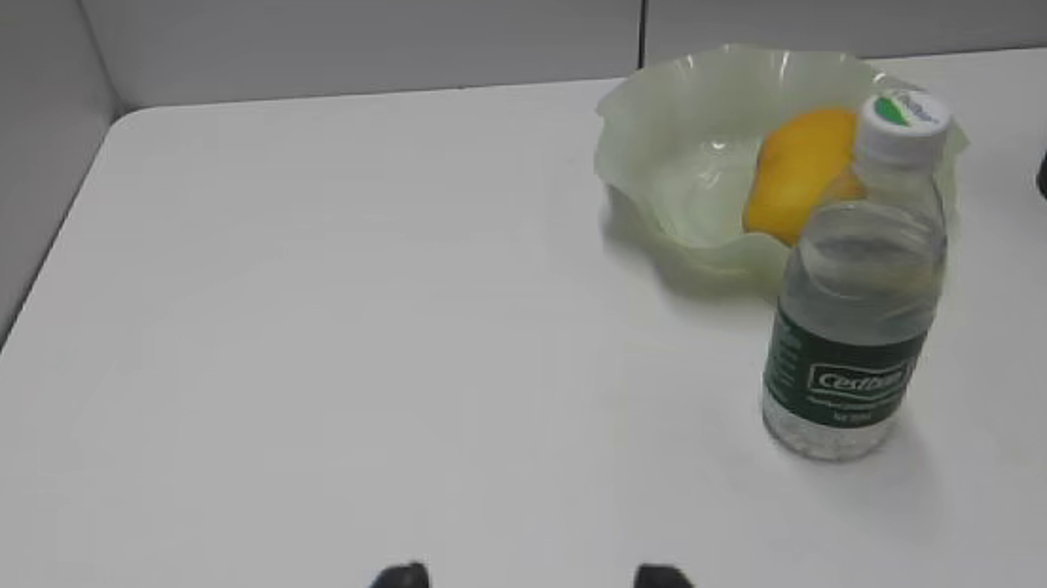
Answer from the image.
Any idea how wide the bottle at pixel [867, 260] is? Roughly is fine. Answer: 2 inches.
